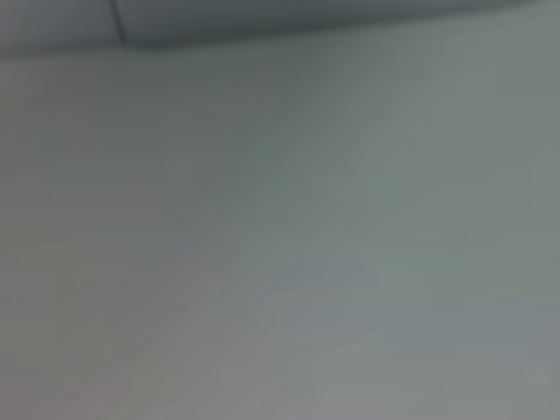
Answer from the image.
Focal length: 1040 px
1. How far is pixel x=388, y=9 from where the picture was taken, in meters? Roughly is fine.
0.87
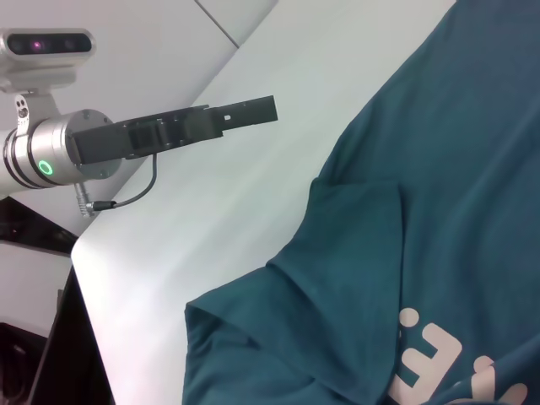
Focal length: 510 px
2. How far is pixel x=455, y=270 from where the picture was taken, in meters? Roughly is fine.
0.35
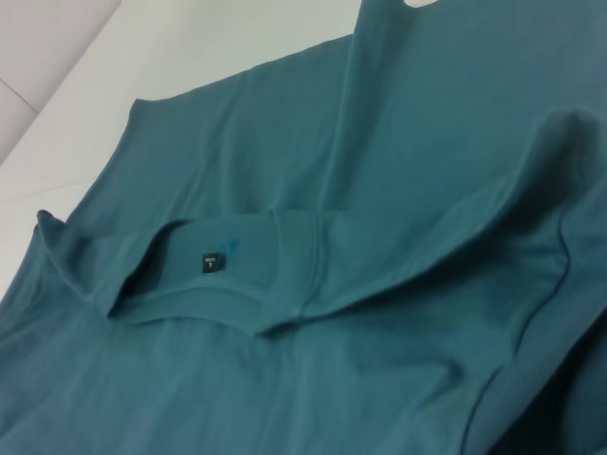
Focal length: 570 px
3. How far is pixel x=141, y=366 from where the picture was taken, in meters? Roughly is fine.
0.37
